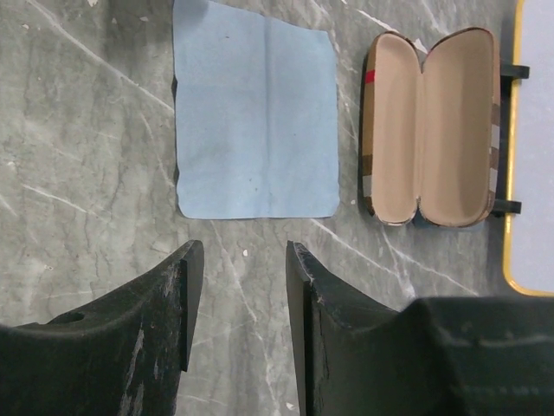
Along the viewing direction, how far away is pixel (516, 80)? Answer in cm. Just the number.
Answer: 43.1
Report the depth value at pixel (464, 38). Answer in cm. Just the number.
Answer: 30.9
Is the distance from the camera to pixel (364, 176) greater than the distance to pixel (238, 23)?
Answer: yep
